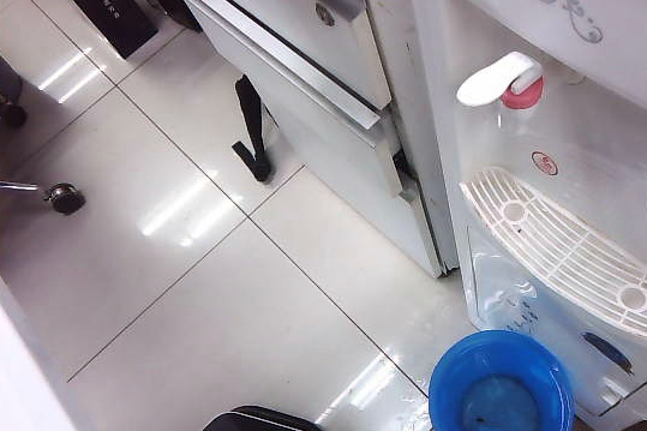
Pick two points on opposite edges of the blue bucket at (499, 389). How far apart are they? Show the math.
True size: about 20.9 cm
Opposite edges: (430, 404), (573, 404)
Apparent size = 573 - 430 = 143 px
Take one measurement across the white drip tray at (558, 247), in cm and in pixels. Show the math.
True size: about 6.1 cm
Opposite edges: (559, 292), (599, 234)
Apparent size = sqrt((599 - 559)^2 + (292 - 234)^2) = 70 px
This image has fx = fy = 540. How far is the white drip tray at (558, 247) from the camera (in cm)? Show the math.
Depth = focal length * true size / apparent size = 540 * 6.1 / 70 = 47.1 cm
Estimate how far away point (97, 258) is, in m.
1.340
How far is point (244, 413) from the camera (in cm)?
105.5
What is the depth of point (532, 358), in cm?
81.7
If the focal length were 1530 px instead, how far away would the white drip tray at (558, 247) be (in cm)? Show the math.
Depth = focal length * true size / apparent size = 1530 * 6.1 / 70 = 133.3 cm
